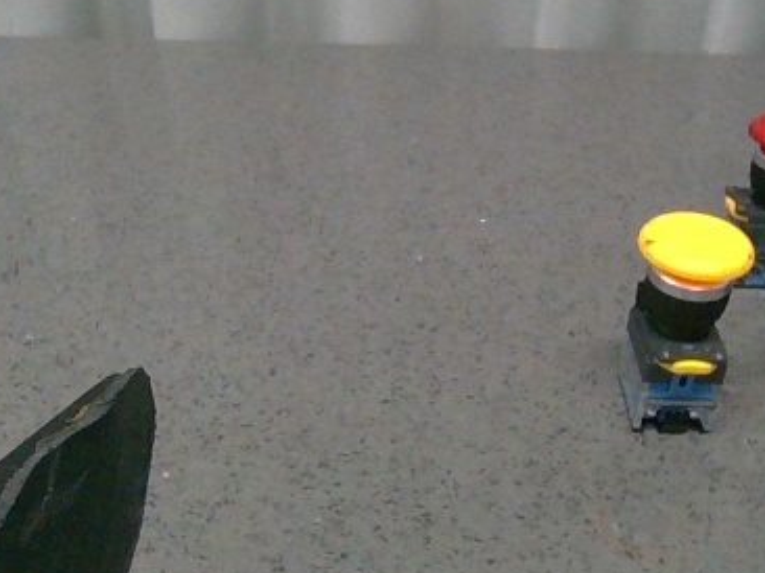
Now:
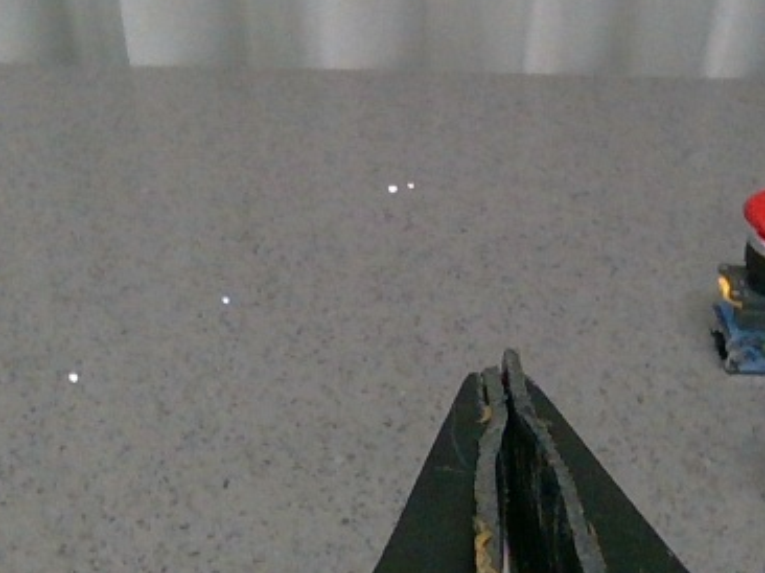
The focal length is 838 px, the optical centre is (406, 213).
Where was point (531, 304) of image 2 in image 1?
[549, 233]
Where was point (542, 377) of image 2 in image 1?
[562, 290]
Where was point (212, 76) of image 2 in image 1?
[234, 49]
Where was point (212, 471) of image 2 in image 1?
[259, 361]
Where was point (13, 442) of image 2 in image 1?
[72, 339]
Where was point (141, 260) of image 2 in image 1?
[179, 196]
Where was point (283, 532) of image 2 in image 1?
[329, 408]
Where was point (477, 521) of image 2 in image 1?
on the gripper
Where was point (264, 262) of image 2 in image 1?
[296, 198]
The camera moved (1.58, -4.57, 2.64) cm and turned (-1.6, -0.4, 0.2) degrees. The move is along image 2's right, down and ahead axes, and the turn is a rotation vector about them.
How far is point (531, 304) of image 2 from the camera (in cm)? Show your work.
Match in image 1: (549, 233)
Lens distortion: small
Corrected for the turn = (549, 233) rotated by (1.6, 0.4, -0.2) degrees = (555, 209)
Parallax in y = 209 - 304 = -95 px
Pixels from centre = 209 - 213 = -4 px
Depth = (focal length * move down - pixels from centre * move ahead) / parallax = (838 * (-4.57) - (-4) * 2.64) / (-95) = (-3829.66 - (-10.56)) / (-95) = -3819.1 / (-95) = 40.2 cm
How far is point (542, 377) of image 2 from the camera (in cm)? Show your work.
Match in image 1: (562, 290)
Lens distortion: small
Corrected for the turn = (562, 290) rotated by (1.6, 0.4, -0.2) degrees = (568, 266)
Parallax in y = 266 - 377 = -111 px
Pixels from centre = 266 - 213 = 53 px
Depth = (focal length * move down - pixels from centre * move ahead) / parallax = (838 * (-4.57) - 53 * 2.64) / (-111) = (-3829.66 - 139.92) / (-111) = -3969.58 / (-111) = 35.8 cm
